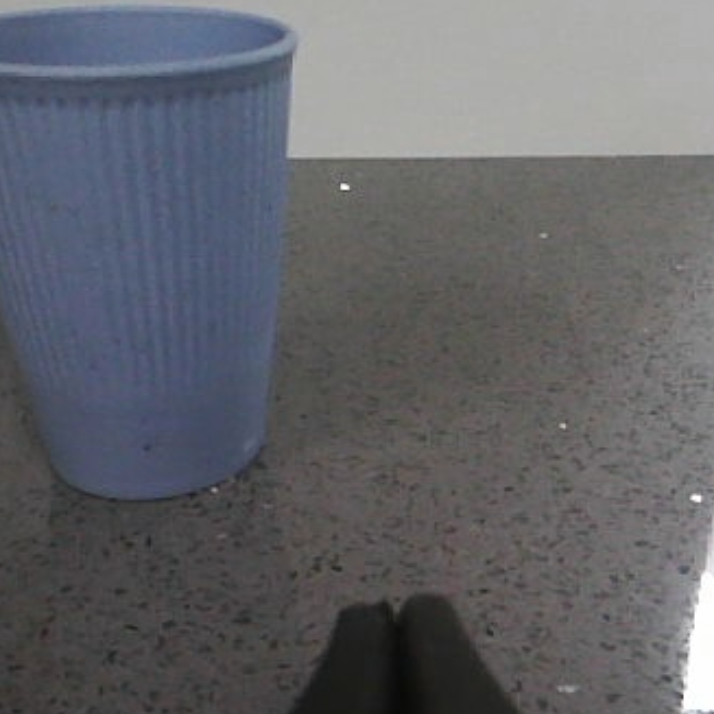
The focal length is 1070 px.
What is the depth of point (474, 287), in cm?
40.1
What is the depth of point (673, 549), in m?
0.253
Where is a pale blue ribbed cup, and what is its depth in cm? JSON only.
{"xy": [119, 250], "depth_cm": 22.6}
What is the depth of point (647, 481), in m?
0.280
